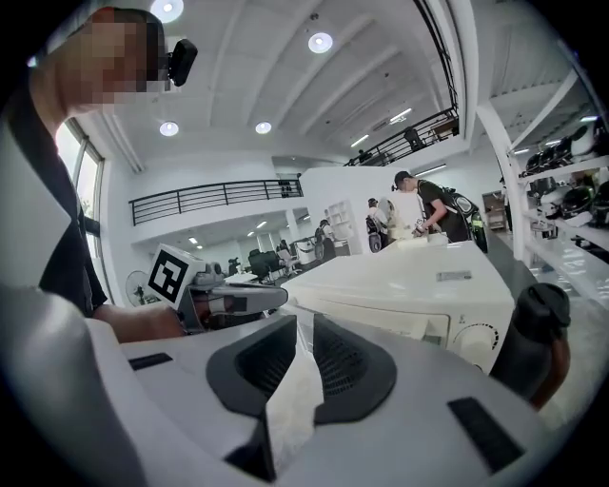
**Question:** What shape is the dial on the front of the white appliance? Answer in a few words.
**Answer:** Round, like a disc

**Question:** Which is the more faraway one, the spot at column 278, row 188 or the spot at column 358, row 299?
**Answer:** the spot at column 278, row 188

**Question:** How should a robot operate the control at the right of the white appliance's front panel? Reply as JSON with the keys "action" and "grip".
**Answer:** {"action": "turn it gently without pulling", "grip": "pinch it on opposite sides"}

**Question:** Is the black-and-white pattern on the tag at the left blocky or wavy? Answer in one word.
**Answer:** Blocky

